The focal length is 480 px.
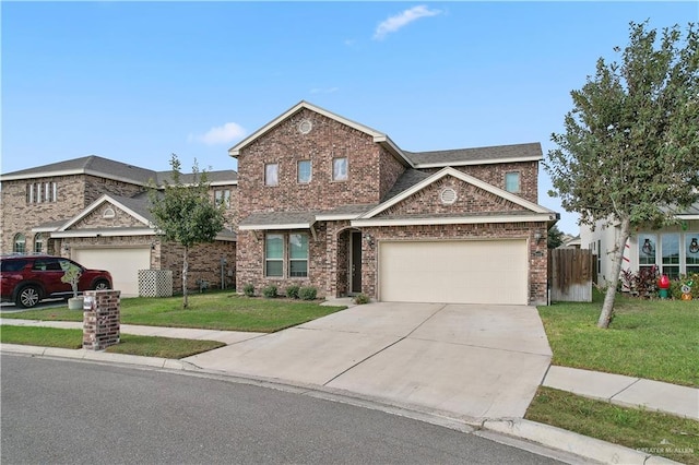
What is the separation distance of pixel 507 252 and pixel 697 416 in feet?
32.9

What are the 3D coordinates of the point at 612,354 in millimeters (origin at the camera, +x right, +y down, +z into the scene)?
(4649, 2155, 8445)

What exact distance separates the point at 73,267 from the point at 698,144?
61.1 feet

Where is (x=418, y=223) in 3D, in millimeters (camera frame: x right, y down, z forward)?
(2319, -310, 15953)

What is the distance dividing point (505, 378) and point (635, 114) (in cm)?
737

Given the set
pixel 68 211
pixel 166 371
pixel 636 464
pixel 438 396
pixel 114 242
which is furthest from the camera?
pixel 68 211

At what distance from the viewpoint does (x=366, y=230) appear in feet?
55.4

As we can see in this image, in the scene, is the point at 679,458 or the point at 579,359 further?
the point at 579,359

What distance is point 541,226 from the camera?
1498 cm

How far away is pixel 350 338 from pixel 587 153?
23.2 feet

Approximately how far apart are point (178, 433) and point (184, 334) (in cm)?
634

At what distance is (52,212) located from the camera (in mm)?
28062

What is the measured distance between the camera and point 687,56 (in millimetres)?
10359

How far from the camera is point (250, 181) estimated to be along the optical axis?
798 inches

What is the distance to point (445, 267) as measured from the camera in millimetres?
16062

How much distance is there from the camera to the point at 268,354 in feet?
29.9

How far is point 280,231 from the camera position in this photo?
19.1m

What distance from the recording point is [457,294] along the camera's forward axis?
15844 mm

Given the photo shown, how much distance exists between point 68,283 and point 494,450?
17.7m

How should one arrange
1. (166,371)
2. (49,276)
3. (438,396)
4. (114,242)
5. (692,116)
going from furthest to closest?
(114,242) → (49,276) → (692,116) → (166,371) → (438,396)

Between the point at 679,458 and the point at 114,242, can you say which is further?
the point at 114,242

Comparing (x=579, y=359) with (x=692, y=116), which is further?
(x=692, y=116)

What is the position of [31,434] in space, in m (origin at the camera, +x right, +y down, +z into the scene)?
(-3.39, 2.15, 5.07)
